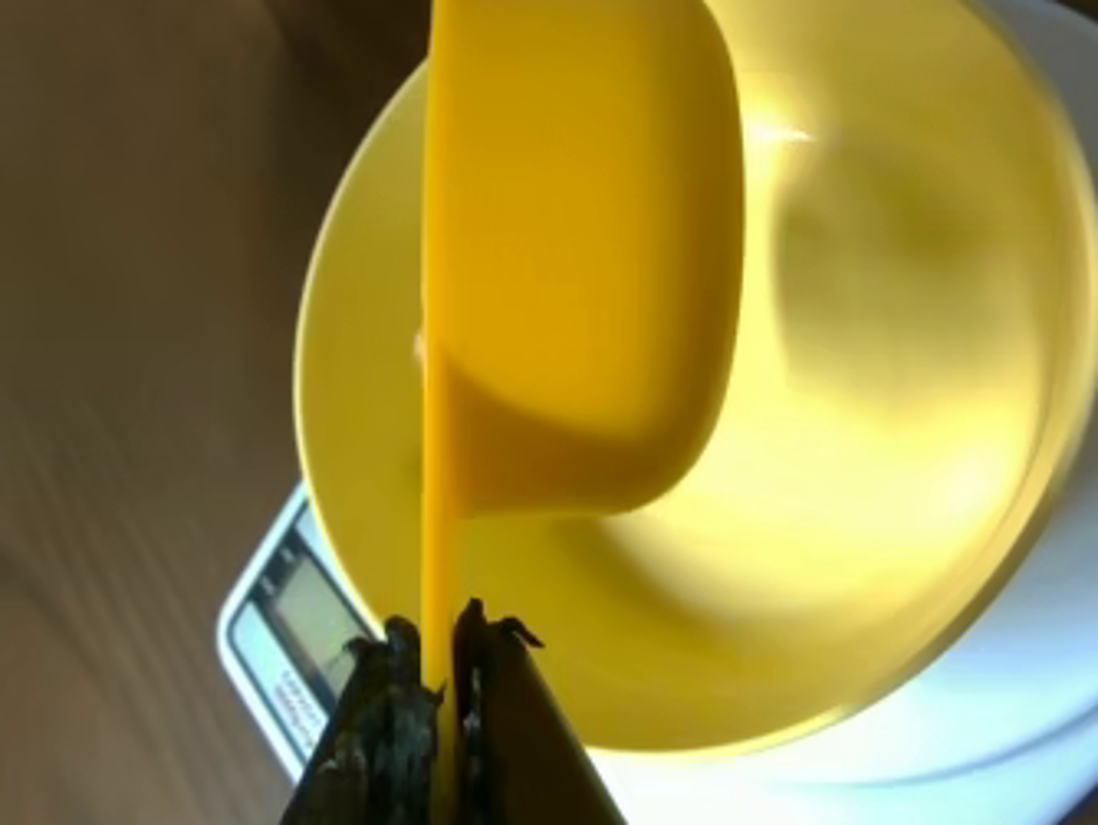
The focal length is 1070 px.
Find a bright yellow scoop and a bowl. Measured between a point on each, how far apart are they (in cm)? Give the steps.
Bright yellow scoop: pixel (586, 116), depth ≈ 9.6 cm
Bowl: pixel (738, 609), depth ≈ 16.7 cm
Gap across the image ≈ 7.2 cm
Depth gap = 16.7 − 9.6 = 7.1 cm
Distance = √(gap across the image² + depth gap²) = √(7.2² + 7.1²) = 10.1 cm
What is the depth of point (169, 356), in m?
0.34
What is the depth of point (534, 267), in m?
0.10
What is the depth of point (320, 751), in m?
0.08
